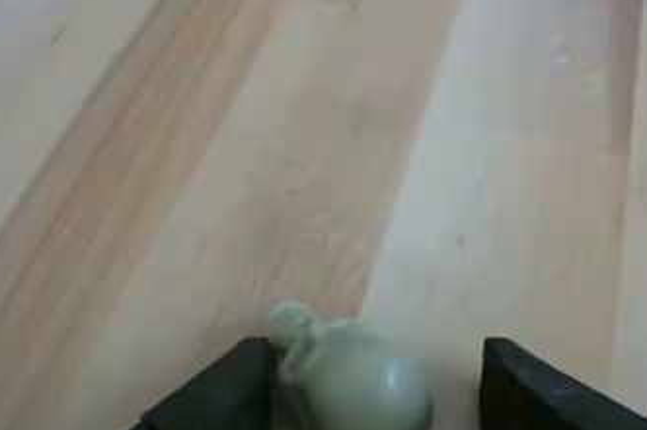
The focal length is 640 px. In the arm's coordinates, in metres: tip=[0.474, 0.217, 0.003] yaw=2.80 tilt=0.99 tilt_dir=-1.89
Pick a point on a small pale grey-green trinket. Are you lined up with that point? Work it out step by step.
Small pale grey-green trinket: at (357, 399)
Going straight down, the gripper lands at: (388, 376)
Gap right in the picture ~ -0.005 m
Gap up in the picture ~ -0.009 m
Picture right, in the arm's axes = (cos(yaw), sin(yaw)) = (cos(2.80), sin(2.80)) = (-0.942, 0.335)
Picture up, in the arm's axes = (-sin(yaw), cos(yaw)) = (-0.335, -0.942)
Move = gap right * picture right + gap up * picture up = -0.005 * (-0.942, 0.335) + (-0.009) * (-0.335, -0.942) = (0.008, 0.007) m
Goal = tip + move = (0.474, 0.217) + (0.008, 0.007) = (0.482, 0.224) m
Length of the move = sqrt(0.008**2 + 0.007**2) = 0.011 m
Lined up (within 0.02 m)? 0.011 < 0.02, so yes
